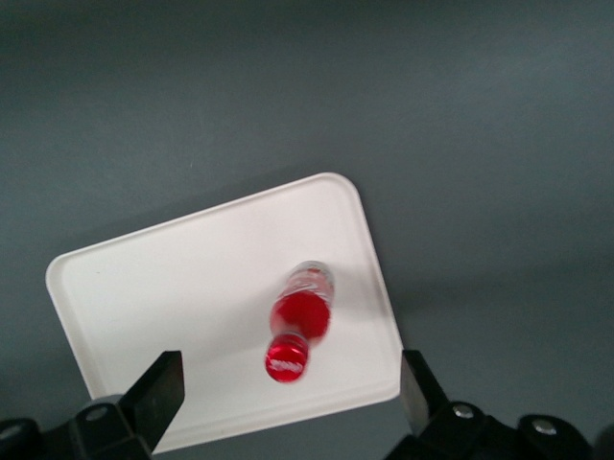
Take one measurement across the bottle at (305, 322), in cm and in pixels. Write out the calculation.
Actual span ≈ 4.4 cm
Endpoints: (271, 317), (327, 326)
Span in the image = √((327 - 271)² + (326 - 317)²) = 57 px
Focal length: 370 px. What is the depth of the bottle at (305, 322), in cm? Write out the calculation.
Distance = focal length × actual span / span in the image = 370 × 4.4 / 57 = 28.6 cm
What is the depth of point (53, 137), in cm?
40.0
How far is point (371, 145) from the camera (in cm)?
38.3
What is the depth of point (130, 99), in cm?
39.0
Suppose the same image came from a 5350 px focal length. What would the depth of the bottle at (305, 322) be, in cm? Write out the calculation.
Distance = focal length × actual span / span in the image = 5350 × 4.4 / 57 = 413.0 cm
